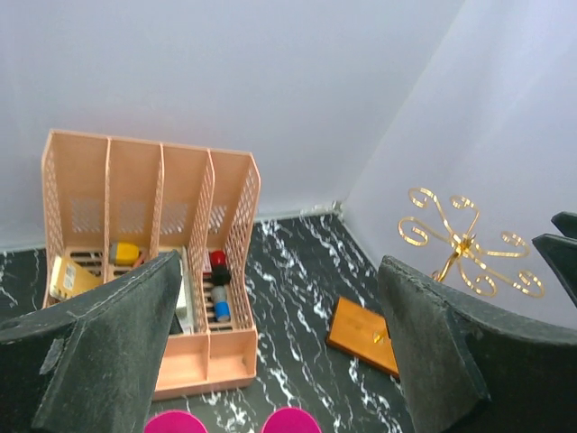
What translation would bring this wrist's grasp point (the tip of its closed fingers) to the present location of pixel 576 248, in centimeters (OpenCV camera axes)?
(23.3, 0.4, 12.5)

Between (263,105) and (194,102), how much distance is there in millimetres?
148

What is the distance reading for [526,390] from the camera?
0.192 feet

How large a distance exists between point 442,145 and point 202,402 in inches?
28.73

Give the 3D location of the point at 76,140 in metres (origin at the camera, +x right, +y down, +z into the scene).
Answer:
(-0.320, -0.122, 0.545)

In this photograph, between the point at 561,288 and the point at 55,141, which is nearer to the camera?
the point at 55,141

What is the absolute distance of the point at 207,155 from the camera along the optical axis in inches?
24.38

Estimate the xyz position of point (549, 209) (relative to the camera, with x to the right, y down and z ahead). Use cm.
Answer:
(48.1, -1.6, 62.8)

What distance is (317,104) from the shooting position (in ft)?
2.629

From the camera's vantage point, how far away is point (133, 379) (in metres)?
0.103

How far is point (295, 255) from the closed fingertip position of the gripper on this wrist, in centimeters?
75.0

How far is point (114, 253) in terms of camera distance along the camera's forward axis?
0.701m

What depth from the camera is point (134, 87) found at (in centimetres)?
59.7

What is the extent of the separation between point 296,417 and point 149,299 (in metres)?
0.424

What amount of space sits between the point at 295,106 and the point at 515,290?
0.592 m

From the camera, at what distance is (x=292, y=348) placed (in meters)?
0.705

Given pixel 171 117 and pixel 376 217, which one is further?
pixel 376 217

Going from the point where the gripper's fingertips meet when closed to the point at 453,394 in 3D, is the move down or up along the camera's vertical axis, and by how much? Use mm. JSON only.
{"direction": "down", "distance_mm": 23}

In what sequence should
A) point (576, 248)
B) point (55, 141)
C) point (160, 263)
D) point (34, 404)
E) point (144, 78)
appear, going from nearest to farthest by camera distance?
point (34, 404) < point (160, 263) < point (576, 248) < point (55, 141) < point (144, 78)

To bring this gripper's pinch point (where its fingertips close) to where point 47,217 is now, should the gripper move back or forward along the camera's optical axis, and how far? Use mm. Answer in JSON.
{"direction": "forward", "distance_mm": 370}

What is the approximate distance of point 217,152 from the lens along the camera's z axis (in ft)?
2.067

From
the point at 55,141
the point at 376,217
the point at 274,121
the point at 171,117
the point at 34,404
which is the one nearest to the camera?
the point at 34,404

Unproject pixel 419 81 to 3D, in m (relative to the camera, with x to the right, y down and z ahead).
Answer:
(0.339, -0.338, 0.866)

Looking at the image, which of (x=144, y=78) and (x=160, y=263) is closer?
(x=160, y=263)

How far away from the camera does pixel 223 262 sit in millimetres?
759

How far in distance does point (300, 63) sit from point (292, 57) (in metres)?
0.025

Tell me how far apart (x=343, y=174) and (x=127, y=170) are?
0.614 meters
